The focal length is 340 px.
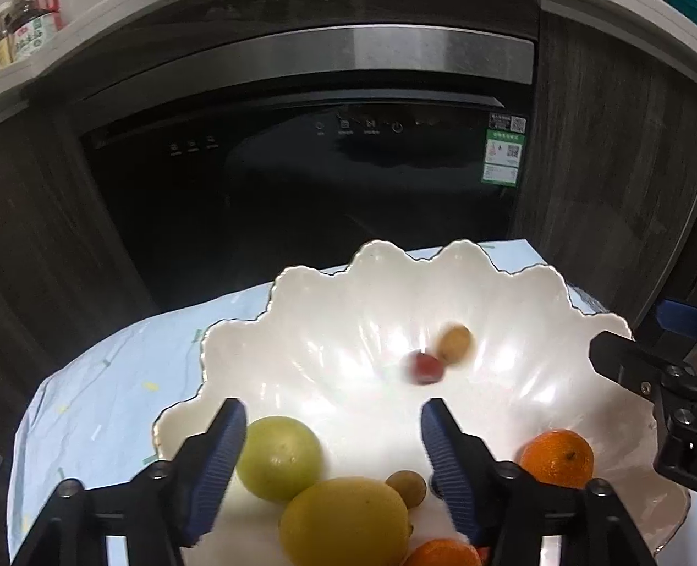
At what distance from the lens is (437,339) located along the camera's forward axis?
22.8 cm

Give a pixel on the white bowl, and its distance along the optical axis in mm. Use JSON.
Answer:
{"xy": [283, 318], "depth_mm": 206}

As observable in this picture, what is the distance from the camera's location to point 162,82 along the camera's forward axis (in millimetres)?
306

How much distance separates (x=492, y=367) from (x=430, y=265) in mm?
84

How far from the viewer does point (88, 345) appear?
1.435 feet

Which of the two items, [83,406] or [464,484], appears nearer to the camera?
[464,484]

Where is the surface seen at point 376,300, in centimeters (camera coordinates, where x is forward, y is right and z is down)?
(22.7, 1.9, 1.2)

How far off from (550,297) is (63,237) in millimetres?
605

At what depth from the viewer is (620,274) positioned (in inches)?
15.85

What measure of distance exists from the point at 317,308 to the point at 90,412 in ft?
0.698

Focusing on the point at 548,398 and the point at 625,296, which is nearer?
the point at 548,398

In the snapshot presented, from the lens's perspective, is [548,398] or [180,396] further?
[180,396]

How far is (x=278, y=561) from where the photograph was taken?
0.418 feet

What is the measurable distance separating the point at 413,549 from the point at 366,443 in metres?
0.073

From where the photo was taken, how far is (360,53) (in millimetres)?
283

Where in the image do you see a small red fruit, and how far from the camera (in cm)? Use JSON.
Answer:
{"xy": [424, 367], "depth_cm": 22.0}

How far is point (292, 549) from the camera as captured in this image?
109mm

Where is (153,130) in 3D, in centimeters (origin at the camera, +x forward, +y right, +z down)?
(34.9, -24.3, -20.2)

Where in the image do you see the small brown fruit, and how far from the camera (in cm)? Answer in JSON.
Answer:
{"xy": [454, 344], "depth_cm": 22.2}

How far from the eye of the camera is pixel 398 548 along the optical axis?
110 millimetres
